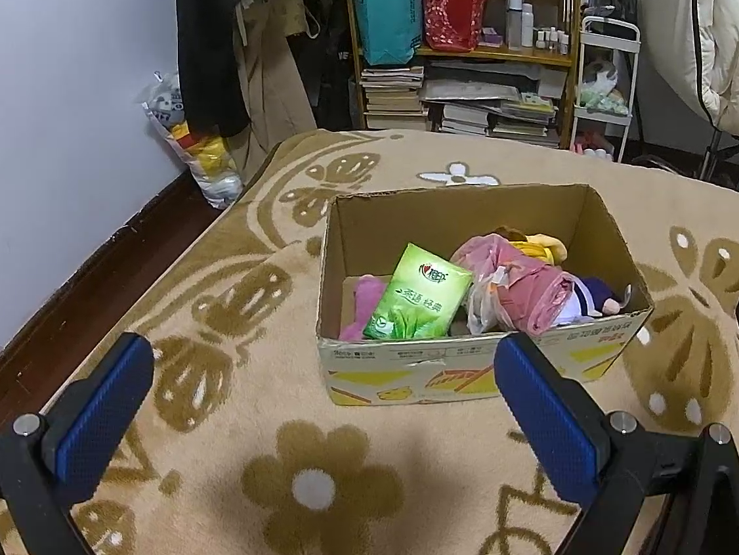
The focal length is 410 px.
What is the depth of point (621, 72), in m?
1.043
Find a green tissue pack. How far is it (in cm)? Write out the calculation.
Pixel: (417, 296)
Edge pixels: (386, 288), (451, 320)
Apparent span = √((451 - 386)² + (320 - 288)²) = 72 px
True span ≈ 5.2 cm
Distance = focal length · true span / apparent span = 410 · 5.2 / 72 = 29.6 cm
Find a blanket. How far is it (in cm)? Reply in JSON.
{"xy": [317, 492], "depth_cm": 25.1}
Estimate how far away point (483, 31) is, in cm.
116.9
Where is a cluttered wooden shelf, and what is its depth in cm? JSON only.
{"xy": [462, 7], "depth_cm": 101.1}
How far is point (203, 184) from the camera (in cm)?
133.1
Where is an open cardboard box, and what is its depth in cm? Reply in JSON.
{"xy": [468, 364], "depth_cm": 25.4}
